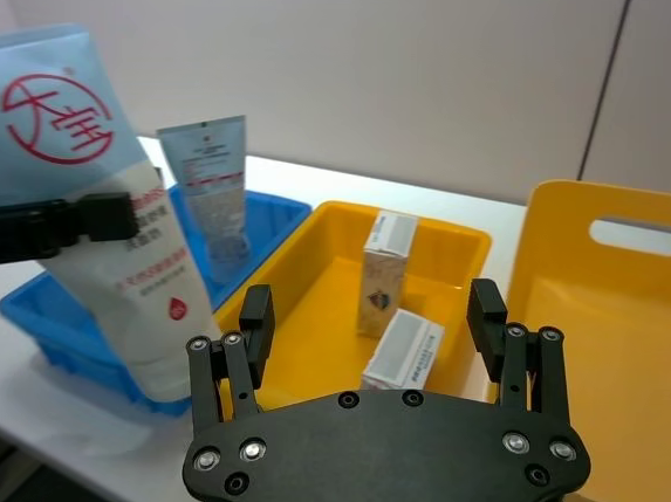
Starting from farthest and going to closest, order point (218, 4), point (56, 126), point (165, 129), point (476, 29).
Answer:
point (218, 4), point (476, 29), point (165, 129), point (56, 126)

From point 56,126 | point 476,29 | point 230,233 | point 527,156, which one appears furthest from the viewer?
point 527,156

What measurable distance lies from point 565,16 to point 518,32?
0.046 metres

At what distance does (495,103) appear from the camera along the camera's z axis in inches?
20.34

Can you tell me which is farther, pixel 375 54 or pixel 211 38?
pixel 211 38

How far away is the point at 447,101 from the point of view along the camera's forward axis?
544 millimetres

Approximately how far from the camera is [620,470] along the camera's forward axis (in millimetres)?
307

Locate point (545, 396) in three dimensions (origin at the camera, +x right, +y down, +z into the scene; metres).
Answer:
(0.061, 0.042, 0.132)

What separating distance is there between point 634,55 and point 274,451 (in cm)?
49.8

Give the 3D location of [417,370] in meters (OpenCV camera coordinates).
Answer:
(0.046, 0.067, 0.259)

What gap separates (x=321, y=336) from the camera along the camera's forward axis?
41.3cm

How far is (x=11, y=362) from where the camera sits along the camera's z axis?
42.1 cm

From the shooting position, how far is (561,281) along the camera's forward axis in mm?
438

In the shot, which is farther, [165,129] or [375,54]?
[375,54]

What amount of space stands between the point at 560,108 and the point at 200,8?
0.496 m

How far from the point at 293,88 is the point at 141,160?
466 mm

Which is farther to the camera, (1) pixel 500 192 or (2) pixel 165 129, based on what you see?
(1) pixel 500 192

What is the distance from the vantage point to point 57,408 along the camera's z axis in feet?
1.256

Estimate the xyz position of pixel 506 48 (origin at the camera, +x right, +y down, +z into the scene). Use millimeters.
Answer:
(183, -217, 479)

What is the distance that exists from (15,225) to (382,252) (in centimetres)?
23.3

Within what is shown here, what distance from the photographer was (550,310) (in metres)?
0.424

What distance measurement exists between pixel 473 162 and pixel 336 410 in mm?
507

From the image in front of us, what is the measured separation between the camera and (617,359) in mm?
376
